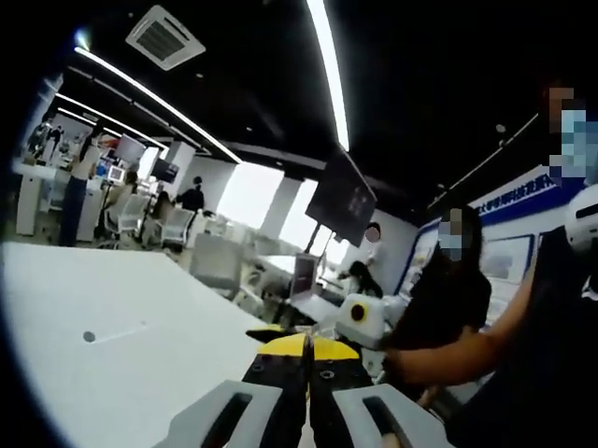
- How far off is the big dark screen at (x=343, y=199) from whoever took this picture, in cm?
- 94.5cm
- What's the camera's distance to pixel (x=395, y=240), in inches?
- 174.7in
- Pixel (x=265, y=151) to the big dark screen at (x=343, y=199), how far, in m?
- 4.086m
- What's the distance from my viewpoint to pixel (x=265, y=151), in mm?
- 4315mm
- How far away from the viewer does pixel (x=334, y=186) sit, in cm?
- 85.3cm
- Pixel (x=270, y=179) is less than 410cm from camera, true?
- no
